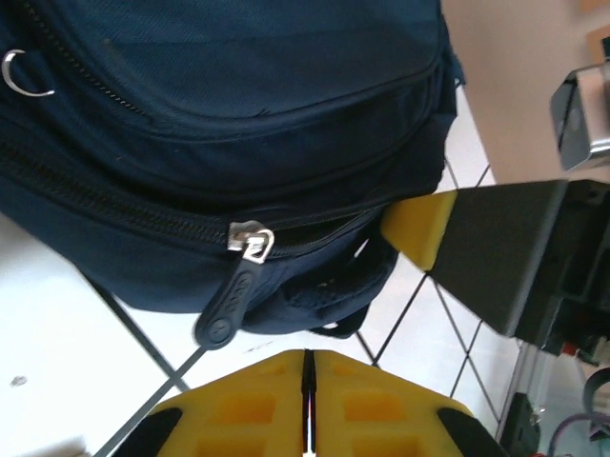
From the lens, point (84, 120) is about four inches away.
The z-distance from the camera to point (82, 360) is five inches.
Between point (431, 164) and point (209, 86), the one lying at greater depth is point (431, 164).
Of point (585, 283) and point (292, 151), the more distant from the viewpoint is point (292, 151).
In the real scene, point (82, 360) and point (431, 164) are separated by eight inches, point to point.
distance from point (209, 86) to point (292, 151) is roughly two inches
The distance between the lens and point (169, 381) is six inches.
